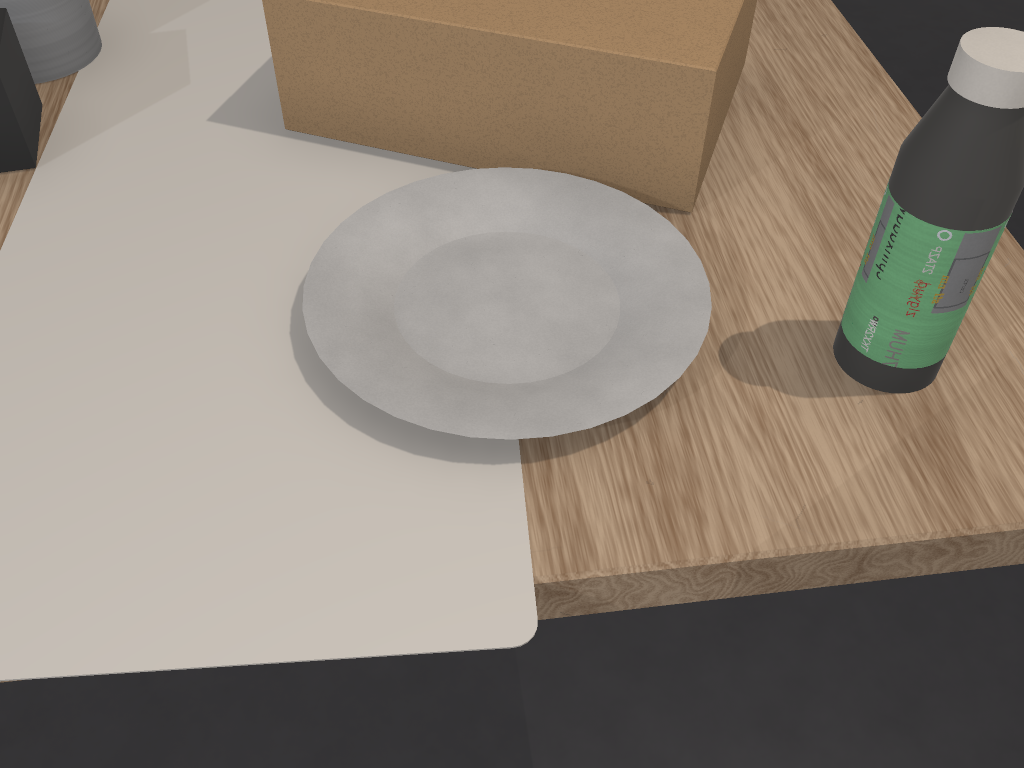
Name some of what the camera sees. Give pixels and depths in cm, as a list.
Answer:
- plate (506, 303): 44.2 cm

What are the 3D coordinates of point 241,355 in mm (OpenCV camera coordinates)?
(-115, -12, 424)

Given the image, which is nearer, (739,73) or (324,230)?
(324,230)

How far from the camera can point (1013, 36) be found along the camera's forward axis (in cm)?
33.1

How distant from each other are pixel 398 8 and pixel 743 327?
8.77 inches

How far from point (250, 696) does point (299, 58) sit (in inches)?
33.25

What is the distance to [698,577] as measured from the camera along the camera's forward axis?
36.3 centimetres

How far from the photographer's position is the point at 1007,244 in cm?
48.2

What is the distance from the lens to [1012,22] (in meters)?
2.28

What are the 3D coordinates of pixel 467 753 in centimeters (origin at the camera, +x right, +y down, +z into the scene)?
(-4.9, 40.8, 109.7)

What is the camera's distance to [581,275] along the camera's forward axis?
456 mm

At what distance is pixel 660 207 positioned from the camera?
0.50 meters

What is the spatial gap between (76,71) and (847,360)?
46.4 centimetres

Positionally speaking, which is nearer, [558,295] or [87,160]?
[558,295]

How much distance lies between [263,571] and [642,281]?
0.21m

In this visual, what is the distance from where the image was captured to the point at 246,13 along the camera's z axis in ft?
2.09

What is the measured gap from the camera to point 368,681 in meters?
1.16

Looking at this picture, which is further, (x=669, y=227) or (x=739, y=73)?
(x=739, y=73)
